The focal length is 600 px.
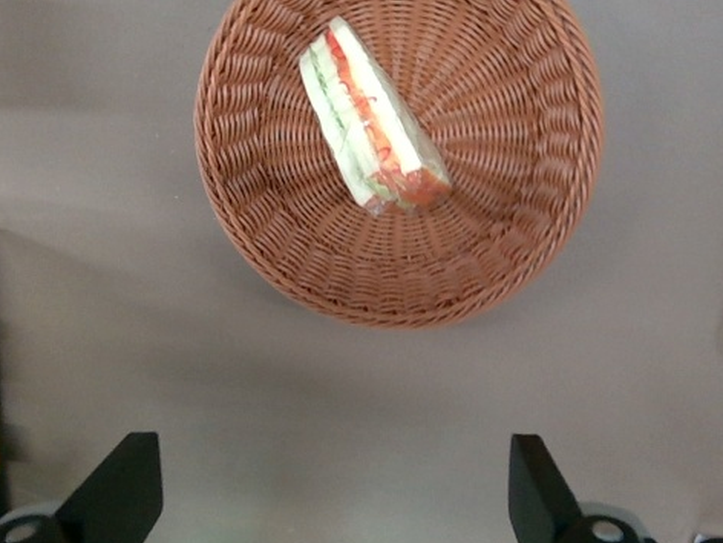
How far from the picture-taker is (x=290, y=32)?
1.451ft

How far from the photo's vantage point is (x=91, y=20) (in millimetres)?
469

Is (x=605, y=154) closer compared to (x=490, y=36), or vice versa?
(x=490, y=36)

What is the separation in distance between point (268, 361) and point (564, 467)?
0.299 metres

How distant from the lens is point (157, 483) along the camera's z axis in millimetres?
153

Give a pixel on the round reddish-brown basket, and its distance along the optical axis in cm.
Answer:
(503, 229), 47.5 cm

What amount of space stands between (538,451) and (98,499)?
93 millimetres

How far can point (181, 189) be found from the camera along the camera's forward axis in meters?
0.509

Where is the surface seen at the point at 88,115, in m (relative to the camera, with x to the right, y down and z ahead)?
(-0.226, -0.129, 0.495)

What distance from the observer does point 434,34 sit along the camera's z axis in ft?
1.426

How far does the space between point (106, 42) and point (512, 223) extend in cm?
35.5

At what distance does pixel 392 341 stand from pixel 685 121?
30.2 centimetres

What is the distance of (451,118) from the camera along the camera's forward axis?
1.471ft

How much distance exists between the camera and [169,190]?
511mm

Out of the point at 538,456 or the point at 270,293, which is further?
the point at 270,293

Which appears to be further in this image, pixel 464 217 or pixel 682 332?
pixel 682 332

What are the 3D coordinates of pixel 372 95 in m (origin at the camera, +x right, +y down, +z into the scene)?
(0.008, -0.113, 0.380)

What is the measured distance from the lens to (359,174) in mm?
366
